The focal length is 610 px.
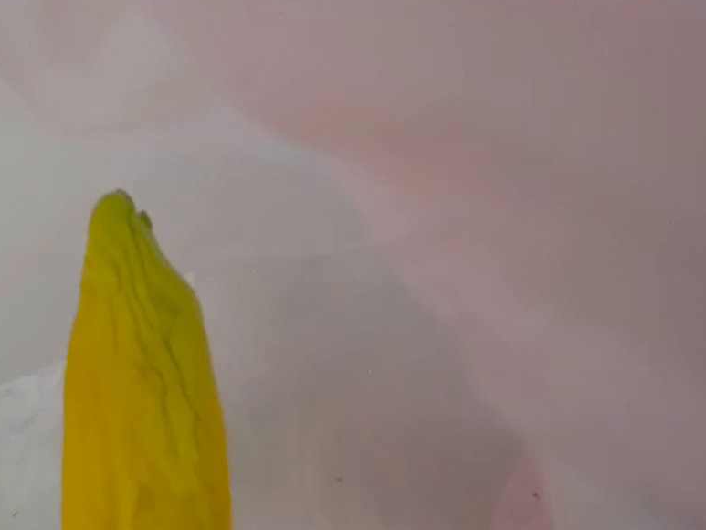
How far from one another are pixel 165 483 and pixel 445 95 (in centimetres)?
14.5

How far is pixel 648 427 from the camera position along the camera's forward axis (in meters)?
0.172

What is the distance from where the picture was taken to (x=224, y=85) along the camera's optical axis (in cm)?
19.9

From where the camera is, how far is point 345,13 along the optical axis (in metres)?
0.204

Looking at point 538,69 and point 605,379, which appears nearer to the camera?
point 605,379

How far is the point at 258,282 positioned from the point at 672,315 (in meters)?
0.100

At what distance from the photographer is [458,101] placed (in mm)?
195

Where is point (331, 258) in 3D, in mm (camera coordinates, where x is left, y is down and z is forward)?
(8, -1, 183)

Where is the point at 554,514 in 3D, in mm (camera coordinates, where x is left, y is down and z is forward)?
(-44, 55, 167)

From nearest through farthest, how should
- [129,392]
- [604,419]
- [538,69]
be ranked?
[129,392]
[604,419]
[538,69]

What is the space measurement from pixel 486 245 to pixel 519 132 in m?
0.032

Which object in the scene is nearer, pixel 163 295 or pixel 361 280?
pixel 163 295

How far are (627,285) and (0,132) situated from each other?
0.642 feet

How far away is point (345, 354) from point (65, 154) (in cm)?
11.2

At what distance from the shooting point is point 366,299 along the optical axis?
0.592 feet

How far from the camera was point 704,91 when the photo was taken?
0.634 ft

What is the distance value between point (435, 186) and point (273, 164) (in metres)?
0.046

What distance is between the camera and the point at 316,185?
189 mm

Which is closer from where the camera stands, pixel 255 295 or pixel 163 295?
pixel 163 295

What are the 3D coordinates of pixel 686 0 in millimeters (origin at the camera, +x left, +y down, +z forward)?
(-82, -65, 200)

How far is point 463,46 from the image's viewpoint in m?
0.199

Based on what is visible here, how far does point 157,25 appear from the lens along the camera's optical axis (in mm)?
206

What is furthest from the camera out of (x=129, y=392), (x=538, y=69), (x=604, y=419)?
(x=538, y=69)
